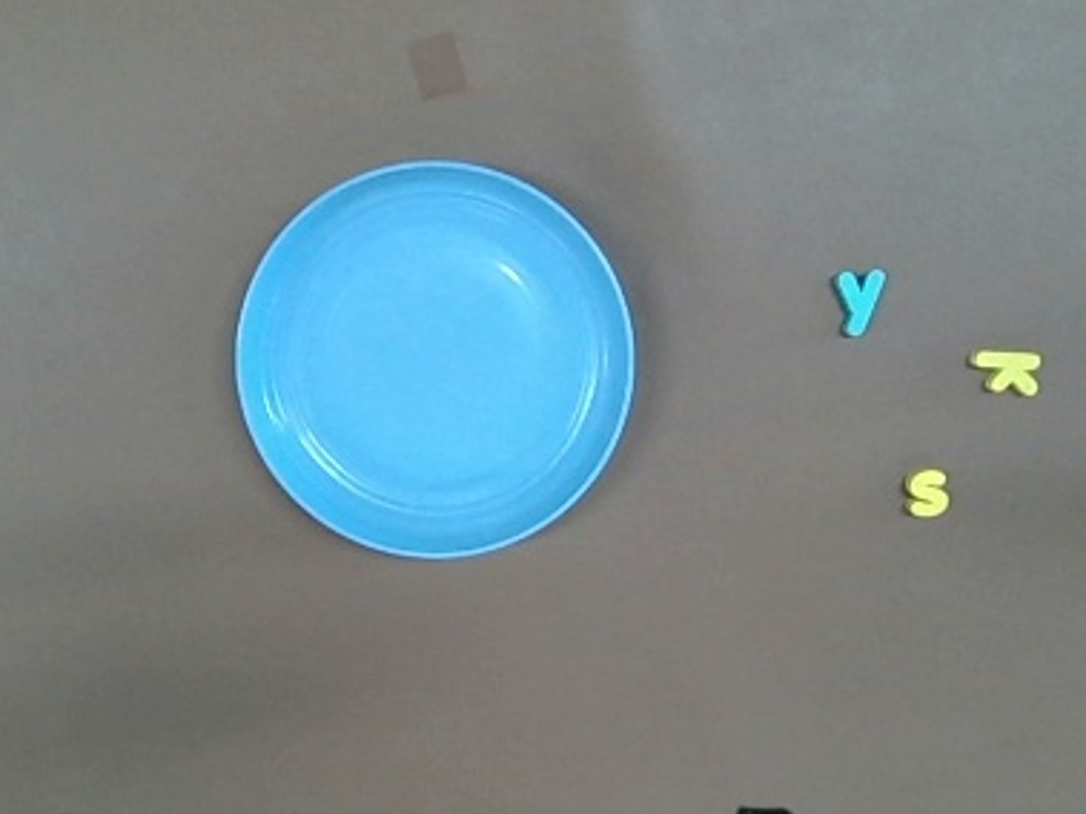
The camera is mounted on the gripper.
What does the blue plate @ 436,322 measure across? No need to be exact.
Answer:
20 cm
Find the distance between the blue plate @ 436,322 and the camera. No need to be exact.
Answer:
57 cm
